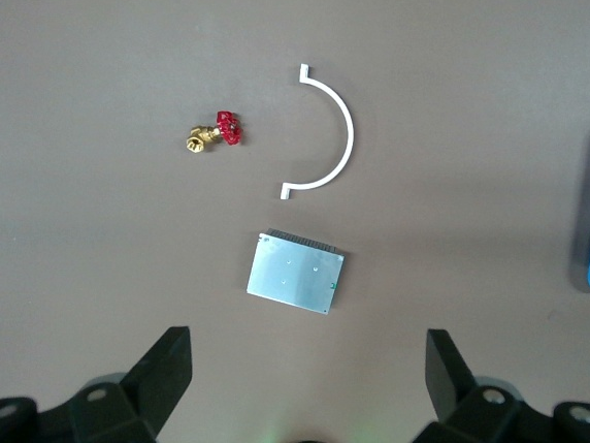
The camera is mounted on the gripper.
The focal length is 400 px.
Which side of the fingers is the white curved bracket at (287, 187) on, and how far over? In millimetres, please. Answer in JSON. Count right as positive.
Answer: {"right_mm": -59}
Ignoring left-right and up-down, how far ahead of the fingers along the approach axis is the white curved bracket at (287, 187)? In millimetres, please. Answer in JSON.
Answer: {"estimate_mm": 434}
Figure out if the end effector must move up or down in its own image frame to point at the white curved bracket at (287, 187). Answer in JSON.
Answer: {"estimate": "up"}
